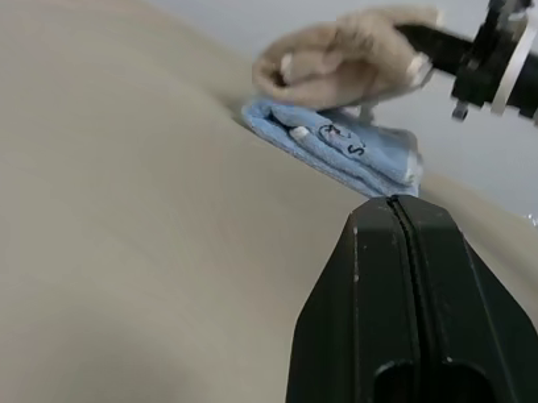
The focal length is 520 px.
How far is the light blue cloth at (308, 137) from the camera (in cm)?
43.1
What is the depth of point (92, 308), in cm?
16.8
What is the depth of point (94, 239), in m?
0.200
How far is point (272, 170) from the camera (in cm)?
37.2
